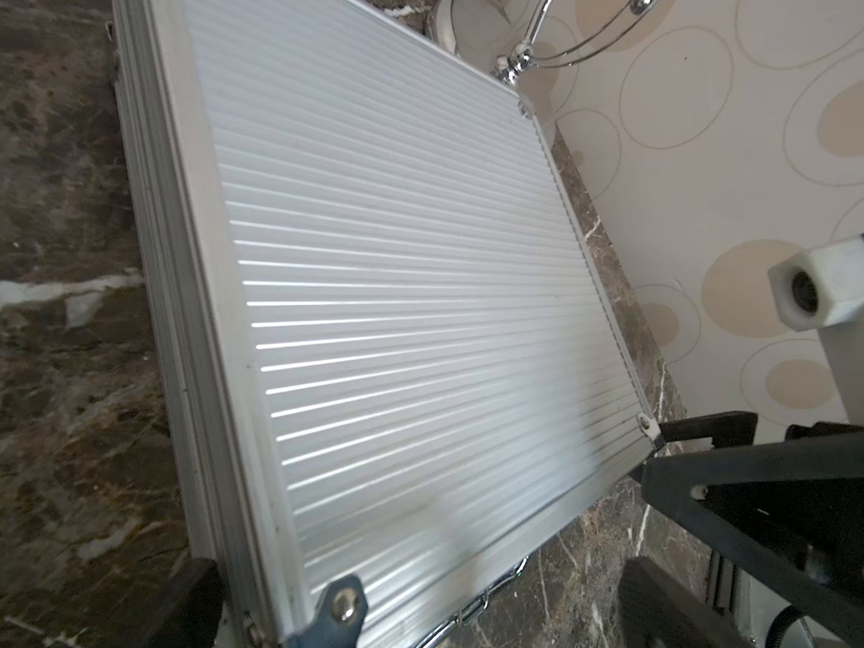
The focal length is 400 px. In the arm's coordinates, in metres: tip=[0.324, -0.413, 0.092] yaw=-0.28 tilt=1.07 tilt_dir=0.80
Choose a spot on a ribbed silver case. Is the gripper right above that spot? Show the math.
Ribbed silver case: at (400, 381)
Going straight down, the gripper lands at: (398, 578)
Offset right in the picture ≈ 0.000 m
Offset up in the picture ≈ 0.049 m
Picture right, in the arm's axes = (cos(yaw), sin(yaw)) = (cos(-0.28), sin(-0.28)) = (0.961, -0.276)
Picture up, in the arm's axes = (-sin(yaw), cos(yaw)) = (0.276, 0.961)
Move = offset right × picture right + offset up × picture up = 0.000 × (0.961, -0.276) + 0.049 × (0.276, 0.961) = (0.014, 0.047) m
New position = tip + move = (0.324, -0.413) + (0.014, 0.047) = (0.338, -0.366) m
Distance to move = √(0.014² + 0.047²) = 0.049 m
Lined up (within 0.02 m)? 0.049 ≥ 0.02, so no
